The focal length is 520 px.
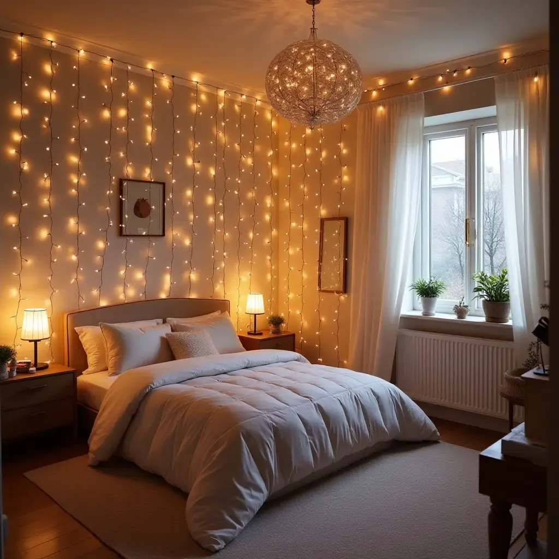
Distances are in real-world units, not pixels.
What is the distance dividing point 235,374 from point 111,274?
1.48 m

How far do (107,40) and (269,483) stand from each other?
3395mm

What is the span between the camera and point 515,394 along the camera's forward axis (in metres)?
3.51

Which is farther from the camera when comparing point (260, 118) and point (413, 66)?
point (260, 118)

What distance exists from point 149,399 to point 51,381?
0.84m

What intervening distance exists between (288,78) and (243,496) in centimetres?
241

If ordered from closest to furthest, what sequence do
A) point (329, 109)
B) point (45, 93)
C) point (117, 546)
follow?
point (117, 546)
point (329, 109)
point (45, 93)

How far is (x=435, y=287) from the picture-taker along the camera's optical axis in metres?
4.56

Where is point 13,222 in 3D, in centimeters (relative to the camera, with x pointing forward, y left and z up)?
(381, 193, 41)

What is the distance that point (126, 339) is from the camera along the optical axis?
13.0 ft

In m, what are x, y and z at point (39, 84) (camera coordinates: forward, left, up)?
(3.91, 1.79, 1.45)

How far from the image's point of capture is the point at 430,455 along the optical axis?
3.61 m

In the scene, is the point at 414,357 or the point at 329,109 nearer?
the point at 329,109

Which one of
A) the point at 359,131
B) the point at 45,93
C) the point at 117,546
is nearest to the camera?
the point at 117,546

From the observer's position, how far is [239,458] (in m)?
2.67

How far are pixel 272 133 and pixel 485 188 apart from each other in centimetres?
228

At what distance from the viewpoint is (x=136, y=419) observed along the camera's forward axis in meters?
3.28

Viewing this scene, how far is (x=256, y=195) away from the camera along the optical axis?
5.46 meters

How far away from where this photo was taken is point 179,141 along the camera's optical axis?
479 cm

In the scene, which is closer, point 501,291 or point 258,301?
point 501,291

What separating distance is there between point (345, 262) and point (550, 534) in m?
4.03

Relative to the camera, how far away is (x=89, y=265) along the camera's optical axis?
4.24 meters

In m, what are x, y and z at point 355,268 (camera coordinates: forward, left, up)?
(4.86, -0.70, 0.10)
